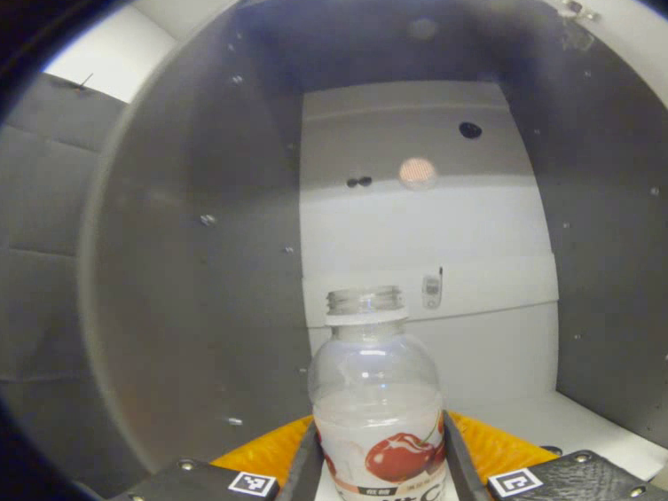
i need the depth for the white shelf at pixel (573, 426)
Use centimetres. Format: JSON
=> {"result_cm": 17.6}
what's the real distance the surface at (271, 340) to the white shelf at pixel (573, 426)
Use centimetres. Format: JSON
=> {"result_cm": 37.2}
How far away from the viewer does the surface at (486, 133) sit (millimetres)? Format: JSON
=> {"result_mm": 378}
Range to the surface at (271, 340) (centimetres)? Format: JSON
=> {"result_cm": 26.2}
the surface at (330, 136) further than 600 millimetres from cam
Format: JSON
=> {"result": false}
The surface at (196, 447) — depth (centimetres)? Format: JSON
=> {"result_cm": 11.8}
